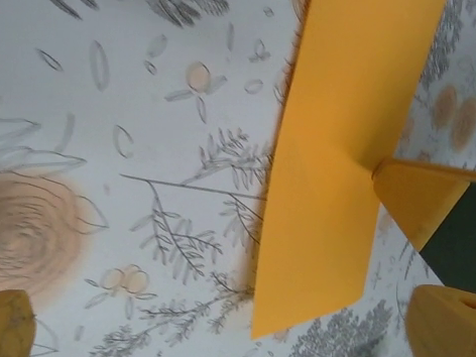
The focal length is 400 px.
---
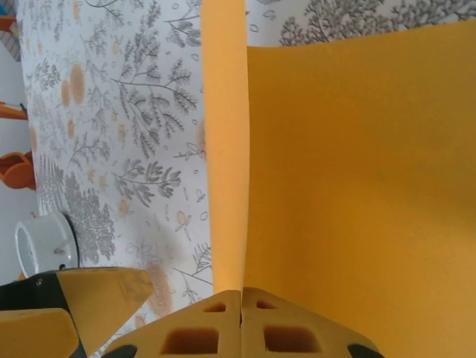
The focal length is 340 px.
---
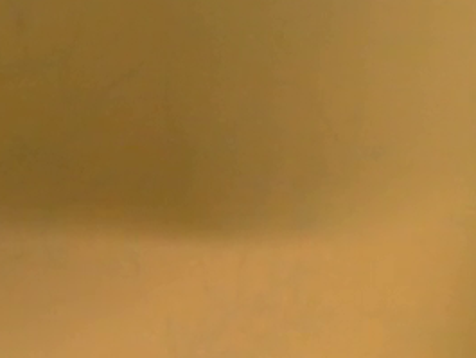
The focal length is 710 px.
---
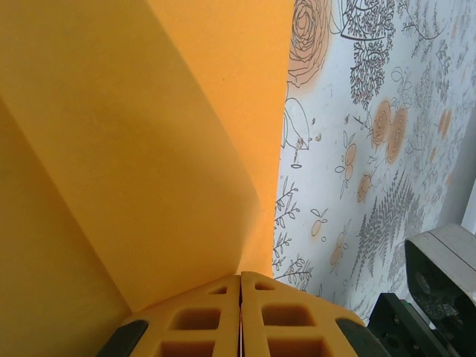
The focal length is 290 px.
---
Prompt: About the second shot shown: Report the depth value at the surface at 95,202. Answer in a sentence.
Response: Judging by eye, the surface at 95,202 is 34.4 centimeters from the camera.

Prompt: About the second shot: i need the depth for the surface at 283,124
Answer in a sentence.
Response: The picture puts the surface at 283,124 at a depth of 15.0 centimeters.

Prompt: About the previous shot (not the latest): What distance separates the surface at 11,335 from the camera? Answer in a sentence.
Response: The depth of the surface at 11,335 is 9.5 centimeters.

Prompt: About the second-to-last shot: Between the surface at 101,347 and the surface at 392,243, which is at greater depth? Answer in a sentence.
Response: Of the two, the surface at 101,347 and the surface at 392,243, the farther is the surface at 392,243.

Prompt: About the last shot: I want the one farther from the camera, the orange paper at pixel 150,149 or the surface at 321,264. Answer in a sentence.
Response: Of the orange paper at pixel 150,149 and the surface at 321,264, the one with the larger depth is the surface at 321,264.

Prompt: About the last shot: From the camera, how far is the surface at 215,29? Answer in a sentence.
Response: From where the picture was taken, the surface at 215,29 is about 6.5 centimeters away.

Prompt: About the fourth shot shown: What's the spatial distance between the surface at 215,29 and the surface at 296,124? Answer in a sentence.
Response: From the surface at 215,29 to the surface at 296,124 it is 5.0 centimeters.

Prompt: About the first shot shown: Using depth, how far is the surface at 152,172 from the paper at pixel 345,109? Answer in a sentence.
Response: The surface at 152,172 and the paper at pixel 345,109 sit about 10.2 centimeters from each other.

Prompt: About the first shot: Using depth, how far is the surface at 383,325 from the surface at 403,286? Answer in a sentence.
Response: The 3D distance between the surface at 383,325 and the surface at 403,286 comes to 3.3 centimeters.

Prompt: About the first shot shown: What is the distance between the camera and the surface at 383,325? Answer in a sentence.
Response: The surface at 383,325 sits 31.2 centimeters from the camera.

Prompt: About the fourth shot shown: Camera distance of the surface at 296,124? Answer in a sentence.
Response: The camera sees the surface at 296,124 at a depth of 10.5 centimeters.

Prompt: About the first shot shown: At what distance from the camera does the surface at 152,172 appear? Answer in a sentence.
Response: The surface at 152,172 appears at a camera distance of 13.4 centimeters.

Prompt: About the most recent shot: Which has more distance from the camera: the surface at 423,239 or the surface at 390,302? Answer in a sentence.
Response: Seen from the camera, of the surface at 390,302 and the surface at 423,239 the further one is the surface at 390,302.

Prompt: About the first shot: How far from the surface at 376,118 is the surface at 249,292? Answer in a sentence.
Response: The actual distance between the surface at 249,292 and the surface at 376,118 is close to 10.9 centimeters.

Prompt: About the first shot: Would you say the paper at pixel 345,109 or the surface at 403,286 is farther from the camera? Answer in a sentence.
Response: Of the paper at pixel 345,109 and the surface at 403,286, the one farther from the camera is the surface at 403,286.

